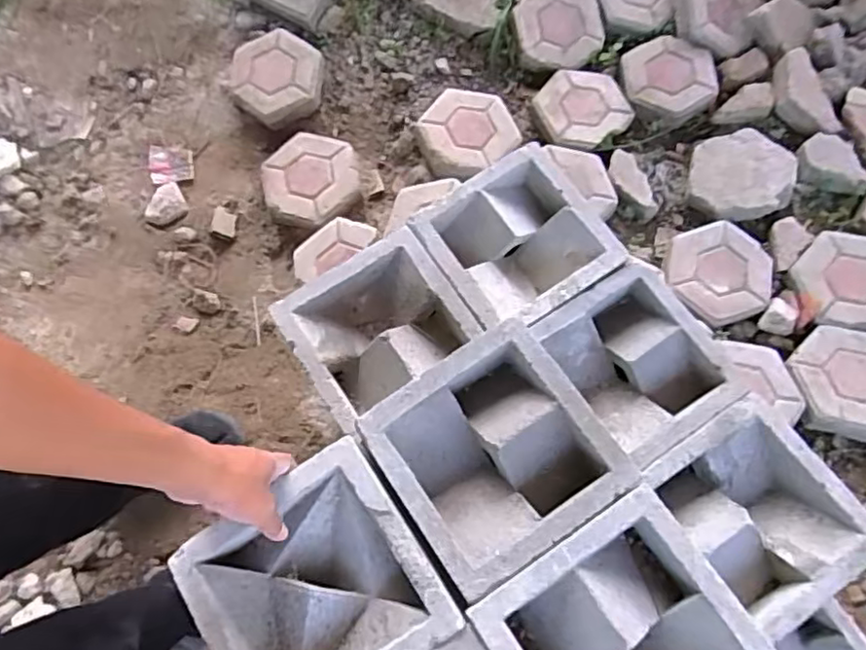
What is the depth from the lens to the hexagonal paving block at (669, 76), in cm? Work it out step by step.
Edges: (620, 80), (718, 80)
Physical span across the line of sight ≈ 22.2 cm
Apparent span = 718 - 620 = 98 px
Focal length ≈ 650 px
Depth = focal length * physical span / apparent span = 650 * 22.2 / 98 = 147.2 cm
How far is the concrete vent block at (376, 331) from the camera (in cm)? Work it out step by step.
Edges: (307, 375), (448, 281)
Physical span across the line of sight ≈ 20.8 cm
Apparent span = sqrt((448 - 307)^2 + (375 - 281)^2) = 169 px
Depth = focal length * physical span / apparent span = 650 * 20.8 / 169 = 80.0 cm
